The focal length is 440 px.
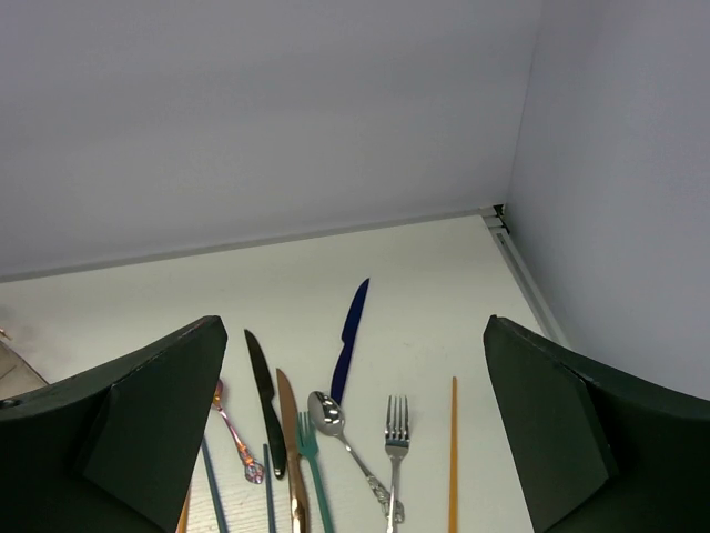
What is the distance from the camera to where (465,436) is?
0.475 metres

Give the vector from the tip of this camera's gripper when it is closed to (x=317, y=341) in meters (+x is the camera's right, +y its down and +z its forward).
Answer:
(-0.045, 0.081, 0.437)

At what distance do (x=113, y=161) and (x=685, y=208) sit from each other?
0.696 m

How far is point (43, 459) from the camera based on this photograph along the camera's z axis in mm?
65

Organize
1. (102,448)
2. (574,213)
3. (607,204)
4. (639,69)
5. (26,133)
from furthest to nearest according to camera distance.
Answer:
1. (26,133)
2. (574,213)
3. (607,204)
4. (639,69)
5. (102,448)

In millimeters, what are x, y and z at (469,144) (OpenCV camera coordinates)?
(186, -188, 684)

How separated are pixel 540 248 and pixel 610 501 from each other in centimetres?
62.5

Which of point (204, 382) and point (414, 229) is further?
point (414, 229)

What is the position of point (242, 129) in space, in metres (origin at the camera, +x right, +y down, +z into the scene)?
(-0.156, -0.194, 0.624)

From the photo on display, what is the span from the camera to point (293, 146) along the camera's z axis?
25.66 inches

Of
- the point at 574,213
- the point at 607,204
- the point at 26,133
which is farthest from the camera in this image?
the point at 26,133

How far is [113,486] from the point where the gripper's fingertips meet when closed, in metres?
0.083

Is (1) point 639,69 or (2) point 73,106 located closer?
(1) point 639,69

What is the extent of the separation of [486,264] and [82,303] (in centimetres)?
62.6

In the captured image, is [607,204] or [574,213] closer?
[607,204]

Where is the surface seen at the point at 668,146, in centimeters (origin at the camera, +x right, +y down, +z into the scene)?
(28.2, -10.6, 38.4)

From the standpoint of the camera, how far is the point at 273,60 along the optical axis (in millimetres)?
564

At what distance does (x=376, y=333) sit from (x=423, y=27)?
1.319 feet

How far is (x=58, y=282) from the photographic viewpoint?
28.26 inches

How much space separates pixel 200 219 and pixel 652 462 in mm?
729

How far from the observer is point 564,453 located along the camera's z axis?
0.300 ft

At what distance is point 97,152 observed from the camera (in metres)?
0.622

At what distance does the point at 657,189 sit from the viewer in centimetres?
40.2

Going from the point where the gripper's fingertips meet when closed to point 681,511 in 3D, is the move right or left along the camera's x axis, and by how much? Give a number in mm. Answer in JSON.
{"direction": "right", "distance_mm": 47}

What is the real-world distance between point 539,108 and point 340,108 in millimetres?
277

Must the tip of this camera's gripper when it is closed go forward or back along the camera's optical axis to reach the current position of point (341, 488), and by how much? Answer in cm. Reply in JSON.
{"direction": "forward", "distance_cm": 30.1}

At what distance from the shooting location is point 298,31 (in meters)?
0.543
